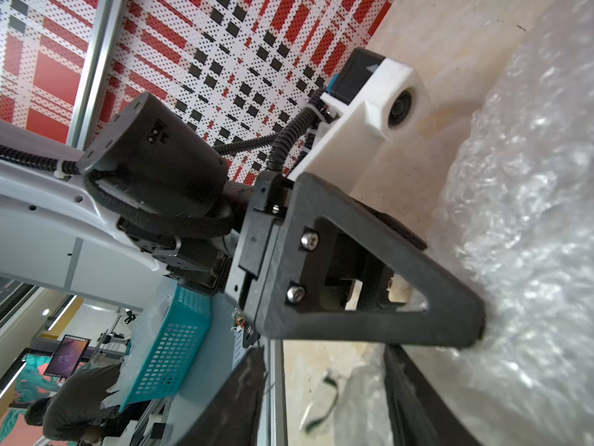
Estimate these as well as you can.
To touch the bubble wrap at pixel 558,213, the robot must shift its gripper 0.066 m right, 0.059 m up and 0.002 m forward.
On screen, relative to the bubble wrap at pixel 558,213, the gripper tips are lower.
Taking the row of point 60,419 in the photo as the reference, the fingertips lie above it.
